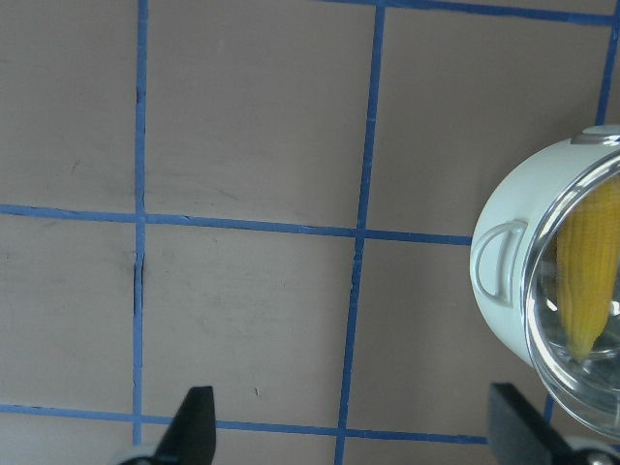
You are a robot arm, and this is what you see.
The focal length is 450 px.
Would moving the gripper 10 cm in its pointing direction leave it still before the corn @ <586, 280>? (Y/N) Y
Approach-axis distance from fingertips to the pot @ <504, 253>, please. 22.5 cm
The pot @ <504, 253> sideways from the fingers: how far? 15.1 cm to the right
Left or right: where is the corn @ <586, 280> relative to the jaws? Right
